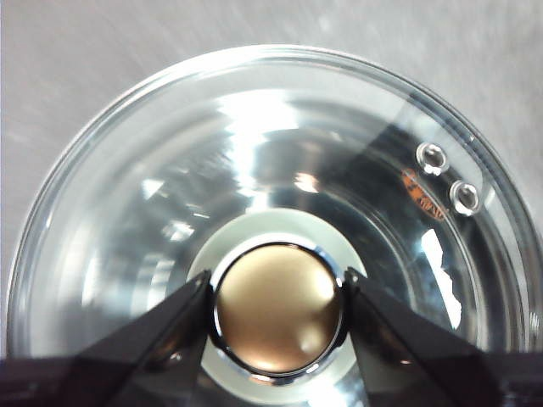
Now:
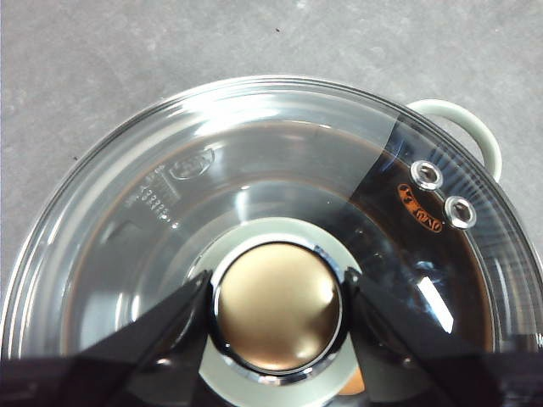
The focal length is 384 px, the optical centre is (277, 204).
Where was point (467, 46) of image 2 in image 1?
[483, 76]
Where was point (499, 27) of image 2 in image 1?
[515, 61]
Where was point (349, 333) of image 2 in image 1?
moved
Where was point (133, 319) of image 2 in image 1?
moved
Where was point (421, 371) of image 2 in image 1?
on the gripper
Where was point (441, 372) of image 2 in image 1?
on the gripper
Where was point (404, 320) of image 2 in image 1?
on the gripper
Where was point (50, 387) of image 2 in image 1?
on the gripper
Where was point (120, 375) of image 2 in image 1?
on the gripper
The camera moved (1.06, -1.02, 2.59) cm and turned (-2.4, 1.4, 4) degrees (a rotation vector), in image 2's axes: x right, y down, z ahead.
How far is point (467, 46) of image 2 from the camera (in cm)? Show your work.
Match in image 1: (483, 76)
Lens distortion: small
Corrected for the turn = (483, 76) rotated by (2.4, -1.4, -4) degrees = (464, 46)
Parallax in x = 464 - 467 = -3 px, too small to triangulate
Estimated depth ≈ 39.6 cm
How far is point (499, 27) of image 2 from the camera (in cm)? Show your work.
Match in image 1: (515, 61)
Lens distortion: small
Corrected for the turn = (515, 61) rotated by (2.4, -1.4, -4) degrees = (495, 29)
Parallax in x = 495 - 499 = -4 px, too small to triangulate
Estimated depth ≈ 40.4 cm
